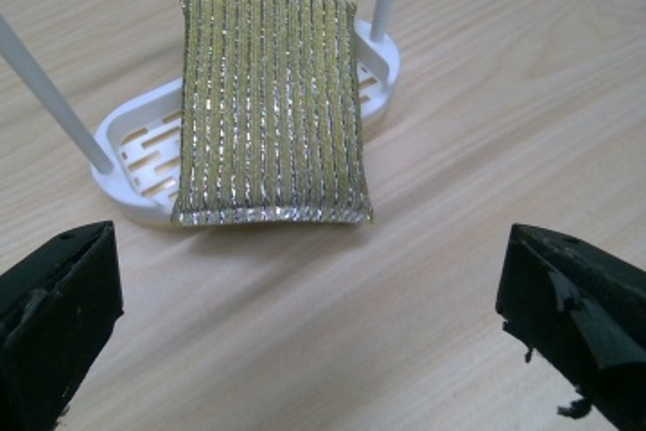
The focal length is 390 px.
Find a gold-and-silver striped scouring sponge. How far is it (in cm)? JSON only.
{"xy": [271, 140], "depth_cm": 17.8}
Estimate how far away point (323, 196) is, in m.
0.171
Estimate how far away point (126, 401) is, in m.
0.162
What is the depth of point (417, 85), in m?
0.225
